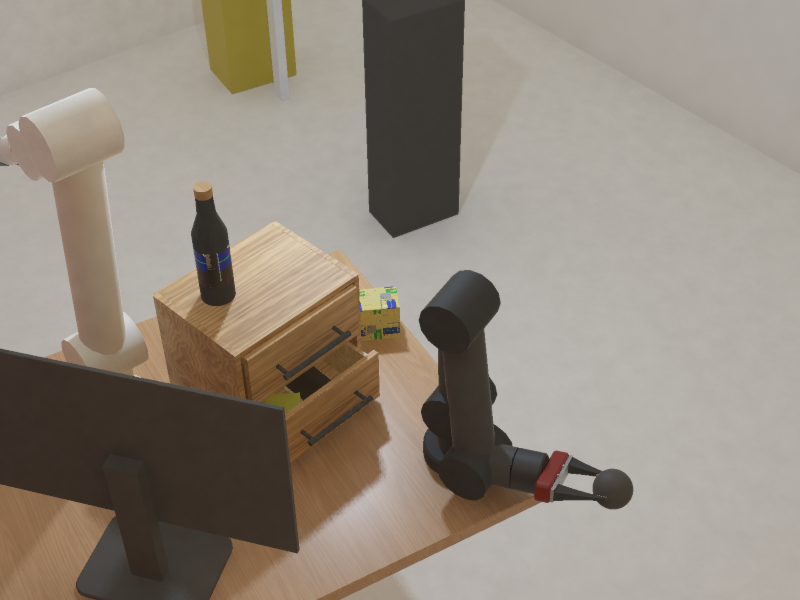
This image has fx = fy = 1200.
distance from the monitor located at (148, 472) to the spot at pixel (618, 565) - 154 cm.
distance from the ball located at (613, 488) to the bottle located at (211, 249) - 76 cm.
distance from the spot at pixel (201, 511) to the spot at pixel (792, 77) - 292 cm.
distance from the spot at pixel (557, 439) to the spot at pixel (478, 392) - 137 cm.
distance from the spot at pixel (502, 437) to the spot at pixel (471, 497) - 11 cm.
